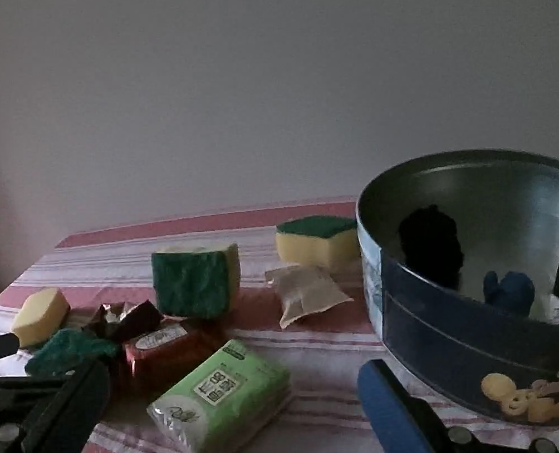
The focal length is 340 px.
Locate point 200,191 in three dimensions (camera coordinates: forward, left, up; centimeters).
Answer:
(49.4, 11.4, 5.2)

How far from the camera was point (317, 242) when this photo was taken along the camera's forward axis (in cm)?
27.0

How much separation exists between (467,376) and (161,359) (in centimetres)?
18.2

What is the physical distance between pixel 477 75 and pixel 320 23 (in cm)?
19.5

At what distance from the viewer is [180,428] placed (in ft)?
0.477

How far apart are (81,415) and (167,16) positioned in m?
0.461

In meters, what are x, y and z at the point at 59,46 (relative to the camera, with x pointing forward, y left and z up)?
(0.418, 0.333, 0.306)

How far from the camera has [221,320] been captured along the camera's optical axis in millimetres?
262

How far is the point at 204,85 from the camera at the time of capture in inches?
16.53

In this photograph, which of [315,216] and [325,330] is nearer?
[325,330]

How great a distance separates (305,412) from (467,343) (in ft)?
0.313

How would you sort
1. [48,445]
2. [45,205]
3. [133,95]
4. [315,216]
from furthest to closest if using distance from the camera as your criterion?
[45,205] > [133,95] > [315,216] > [48,445]

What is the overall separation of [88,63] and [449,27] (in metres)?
0.495

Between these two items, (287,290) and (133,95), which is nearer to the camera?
(287,290)

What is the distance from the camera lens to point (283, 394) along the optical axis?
176mm

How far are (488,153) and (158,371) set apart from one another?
1.147 feet

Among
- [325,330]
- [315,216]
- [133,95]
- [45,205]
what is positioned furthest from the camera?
[45,205]

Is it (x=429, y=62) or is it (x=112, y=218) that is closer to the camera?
(x=429, y=62)

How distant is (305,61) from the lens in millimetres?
383

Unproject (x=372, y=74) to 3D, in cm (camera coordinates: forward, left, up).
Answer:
(37.3, -11.4, 18.1)

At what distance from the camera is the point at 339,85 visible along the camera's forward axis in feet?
1.274

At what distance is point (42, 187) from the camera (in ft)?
1.801

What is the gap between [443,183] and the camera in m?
0.311
